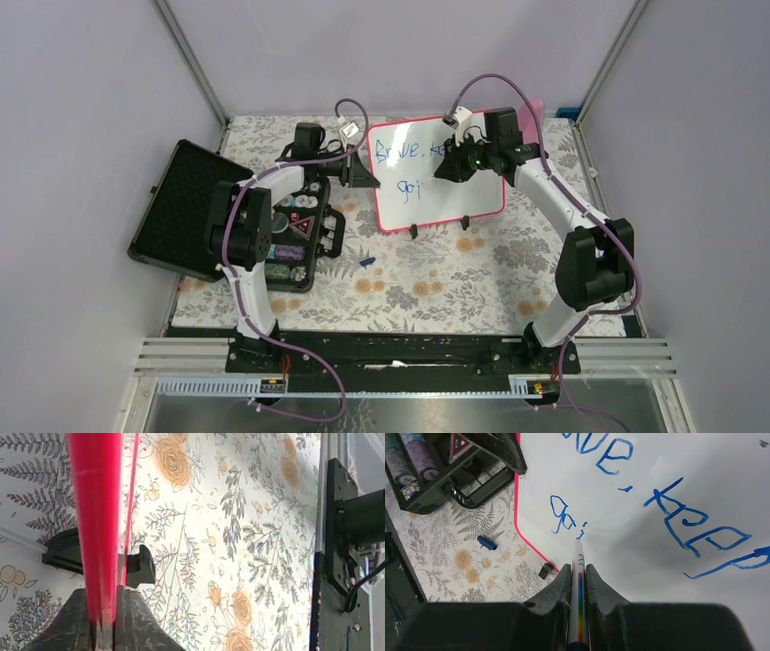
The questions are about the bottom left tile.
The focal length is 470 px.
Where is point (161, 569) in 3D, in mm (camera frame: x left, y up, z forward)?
(24, -21, 363)

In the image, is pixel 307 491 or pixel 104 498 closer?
pixel 104 498

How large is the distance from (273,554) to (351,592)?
152 millimetres

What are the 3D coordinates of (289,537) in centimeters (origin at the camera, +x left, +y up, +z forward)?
(-10.4, 0.4, 54.1)

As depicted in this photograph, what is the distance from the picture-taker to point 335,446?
723 millimetres

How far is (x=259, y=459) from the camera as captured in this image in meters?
0.537

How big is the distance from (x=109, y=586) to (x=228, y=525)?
14.21 inches

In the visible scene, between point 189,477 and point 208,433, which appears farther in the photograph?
point 208,433

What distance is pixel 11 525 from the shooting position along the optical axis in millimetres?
268

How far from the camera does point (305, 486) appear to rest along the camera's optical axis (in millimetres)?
609

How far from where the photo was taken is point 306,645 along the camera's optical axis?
19.86 inches

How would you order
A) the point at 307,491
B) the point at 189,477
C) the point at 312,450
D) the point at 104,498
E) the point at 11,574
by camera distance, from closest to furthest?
the point at 104,498
the point at 11,574
the point at 189,477
the point at 307,491
the point at 312,450

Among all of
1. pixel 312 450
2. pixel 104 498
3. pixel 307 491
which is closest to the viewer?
pixel 104 498

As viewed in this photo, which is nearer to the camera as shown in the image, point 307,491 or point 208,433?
point 208,433

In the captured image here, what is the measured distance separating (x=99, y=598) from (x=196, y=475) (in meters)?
0.345

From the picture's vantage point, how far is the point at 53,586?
11.03 inches

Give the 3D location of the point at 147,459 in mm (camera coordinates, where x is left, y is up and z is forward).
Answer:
(38, 67, 384)

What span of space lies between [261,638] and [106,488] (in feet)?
1.299

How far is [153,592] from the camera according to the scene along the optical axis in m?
0.349

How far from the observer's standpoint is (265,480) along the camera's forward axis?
21.06 inches

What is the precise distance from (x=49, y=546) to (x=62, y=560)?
1.1 cm

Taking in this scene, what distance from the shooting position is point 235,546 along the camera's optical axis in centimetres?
45.3

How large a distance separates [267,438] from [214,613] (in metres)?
0.256
